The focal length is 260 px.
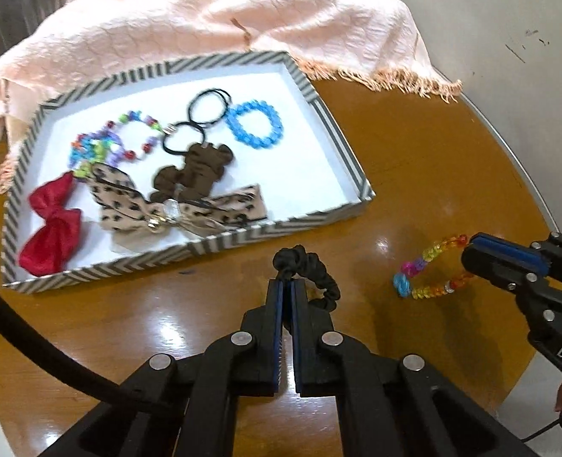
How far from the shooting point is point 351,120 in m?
0.293

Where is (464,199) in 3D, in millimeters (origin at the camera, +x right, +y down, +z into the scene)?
(233, -35, 272)

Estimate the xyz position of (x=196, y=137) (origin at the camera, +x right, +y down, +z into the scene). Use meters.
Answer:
(-0.086, -0.091, 0.241)

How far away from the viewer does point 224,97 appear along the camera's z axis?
0.887 ft

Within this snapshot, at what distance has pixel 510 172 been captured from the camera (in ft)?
1.069

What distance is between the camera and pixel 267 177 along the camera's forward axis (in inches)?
9.26

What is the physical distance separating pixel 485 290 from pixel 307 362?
0.882 ft

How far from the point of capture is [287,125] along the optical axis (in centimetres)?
26.6

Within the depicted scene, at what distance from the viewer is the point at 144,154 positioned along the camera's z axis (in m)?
0.225

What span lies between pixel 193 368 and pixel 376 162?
0.266 m

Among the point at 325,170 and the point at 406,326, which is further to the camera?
the point at 325,170

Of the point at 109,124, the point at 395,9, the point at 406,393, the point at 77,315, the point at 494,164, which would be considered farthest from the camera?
the point at 494,164

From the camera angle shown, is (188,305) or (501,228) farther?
(501,228)

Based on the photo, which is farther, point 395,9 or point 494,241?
point 395,9

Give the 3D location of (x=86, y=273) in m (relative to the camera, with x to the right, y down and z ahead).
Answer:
(-0.141, 0.033, 0.149)

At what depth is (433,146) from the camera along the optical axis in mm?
303

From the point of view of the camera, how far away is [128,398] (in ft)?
0.143

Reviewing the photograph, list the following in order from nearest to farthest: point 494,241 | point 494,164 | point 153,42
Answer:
point 494,241, point 153,42, point 494,164

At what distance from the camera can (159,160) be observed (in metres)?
0.225

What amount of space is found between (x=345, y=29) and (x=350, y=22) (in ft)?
0.047

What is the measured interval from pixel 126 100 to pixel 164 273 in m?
0.223

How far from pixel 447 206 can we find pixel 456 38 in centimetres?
41.1

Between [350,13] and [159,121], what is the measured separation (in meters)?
0.293
